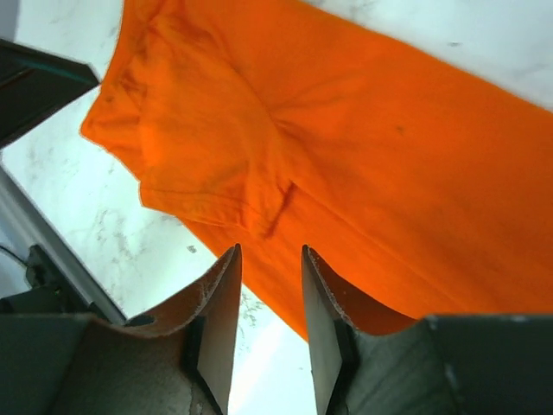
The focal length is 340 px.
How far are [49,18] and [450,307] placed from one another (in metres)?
0.526

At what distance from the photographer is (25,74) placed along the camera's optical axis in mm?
178

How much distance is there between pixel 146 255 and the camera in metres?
0.358

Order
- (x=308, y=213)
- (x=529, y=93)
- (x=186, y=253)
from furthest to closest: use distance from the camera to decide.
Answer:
(x=186, y=253)
(x=308, y=213)
(x=529, y=93)

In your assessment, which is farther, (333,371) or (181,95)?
(181,95)

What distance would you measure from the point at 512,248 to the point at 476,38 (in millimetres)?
115

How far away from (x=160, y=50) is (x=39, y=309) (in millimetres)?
348

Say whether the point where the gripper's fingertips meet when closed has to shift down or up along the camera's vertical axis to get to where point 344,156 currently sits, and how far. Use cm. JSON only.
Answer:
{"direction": "up", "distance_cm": 5.5}

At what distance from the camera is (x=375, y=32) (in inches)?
8.01

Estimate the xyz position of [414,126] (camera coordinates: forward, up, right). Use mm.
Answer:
(197, 48, 82)

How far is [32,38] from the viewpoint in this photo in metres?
0.441

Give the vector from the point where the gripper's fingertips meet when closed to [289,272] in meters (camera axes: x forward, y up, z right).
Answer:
(0.106, -0.028, 0.013)

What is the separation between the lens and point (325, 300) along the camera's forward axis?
8.8 cm

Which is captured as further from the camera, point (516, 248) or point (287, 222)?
point (287, 222)

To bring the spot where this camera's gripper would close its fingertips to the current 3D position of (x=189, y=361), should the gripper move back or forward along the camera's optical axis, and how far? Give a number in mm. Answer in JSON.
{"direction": "back", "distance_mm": 90}

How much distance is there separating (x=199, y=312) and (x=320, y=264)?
0.053 metres

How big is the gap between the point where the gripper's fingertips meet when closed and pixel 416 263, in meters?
0.105

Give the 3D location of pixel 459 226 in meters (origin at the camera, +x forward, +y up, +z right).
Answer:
(0.191, -0.011, 0.105)

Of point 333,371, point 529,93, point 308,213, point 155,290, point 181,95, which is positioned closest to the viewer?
point 333,371

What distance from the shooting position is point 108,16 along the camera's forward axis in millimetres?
350

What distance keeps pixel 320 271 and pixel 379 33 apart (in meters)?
0.168

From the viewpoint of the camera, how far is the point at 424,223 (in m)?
0.201

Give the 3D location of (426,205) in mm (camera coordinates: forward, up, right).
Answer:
(199, 2, 90)

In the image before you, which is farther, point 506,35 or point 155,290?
point 155,290

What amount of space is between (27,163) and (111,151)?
0.234 m

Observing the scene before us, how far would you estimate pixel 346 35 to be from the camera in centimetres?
21.0

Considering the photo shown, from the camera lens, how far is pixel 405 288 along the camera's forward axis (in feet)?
0.689
